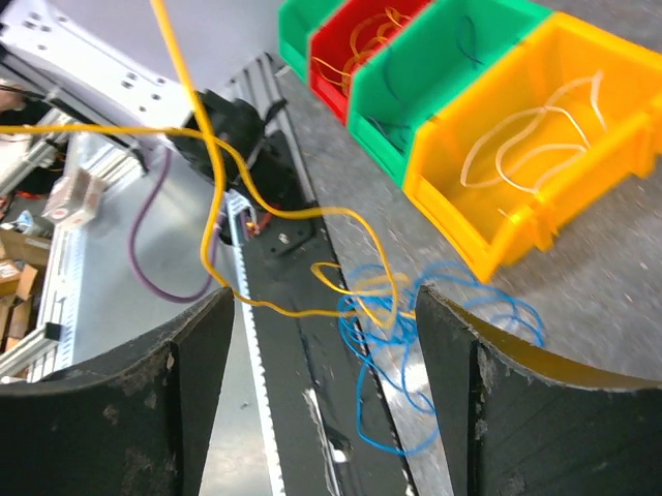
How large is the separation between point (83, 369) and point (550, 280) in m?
0.321

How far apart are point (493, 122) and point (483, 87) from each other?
43 millimetres

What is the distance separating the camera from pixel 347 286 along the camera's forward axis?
0.412 meters

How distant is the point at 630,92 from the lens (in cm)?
28.6

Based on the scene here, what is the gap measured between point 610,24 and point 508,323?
0.986 ft

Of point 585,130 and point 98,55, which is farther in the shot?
point 98,55

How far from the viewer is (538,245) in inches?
12.35

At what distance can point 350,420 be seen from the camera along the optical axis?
13.79 inches

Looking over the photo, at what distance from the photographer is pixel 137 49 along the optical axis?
63.4 cm

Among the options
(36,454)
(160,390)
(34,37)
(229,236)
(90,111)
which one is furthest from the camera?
(90,111)

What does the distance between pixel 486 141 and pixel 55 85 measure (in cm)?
64.8

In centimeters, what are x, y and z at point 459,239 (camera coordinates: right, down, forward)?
(10.5, -0.8, 32.6)

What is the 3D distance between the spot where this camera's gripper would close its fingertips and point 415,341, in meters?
0.224

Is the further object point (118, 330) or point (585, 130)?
point (118, 330)

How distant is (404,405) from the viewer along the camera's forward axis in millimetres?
332

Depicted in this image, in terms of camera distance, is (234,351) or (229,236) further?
(229,236)

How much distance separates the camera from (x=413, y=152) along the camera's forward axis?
13.69 inches

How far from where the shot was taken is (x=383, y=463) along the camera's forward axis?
0.322 meters

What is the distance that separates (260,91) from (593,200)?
51.0cm

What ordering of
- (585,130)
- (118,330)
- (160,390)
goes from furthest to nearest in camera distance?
(118,330) → (585,130) → (160,390)

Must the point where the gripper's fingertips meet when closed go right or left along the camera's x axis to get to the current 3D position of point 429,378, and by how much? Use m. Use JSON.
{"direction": "right", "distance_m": 0.034}

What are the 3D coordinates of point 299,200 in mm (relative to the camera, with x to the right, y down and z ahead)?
(-36, -57, 489)

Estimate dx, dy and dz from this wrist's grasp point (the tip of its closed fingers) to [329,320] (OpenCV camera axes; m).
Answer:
(0.003, 0.054, 0.253)

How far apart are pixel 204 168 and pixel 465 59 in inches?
12.06

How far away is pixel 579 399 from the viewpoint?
0.053m

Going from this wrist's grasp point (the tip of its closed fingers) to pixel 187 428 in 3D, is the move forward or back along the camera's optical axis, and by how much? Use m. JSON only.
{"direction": "back", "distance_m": 0.051}

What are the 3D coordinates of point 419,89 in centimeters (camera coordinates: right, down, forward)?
(10.0, -17.7, 44.6)
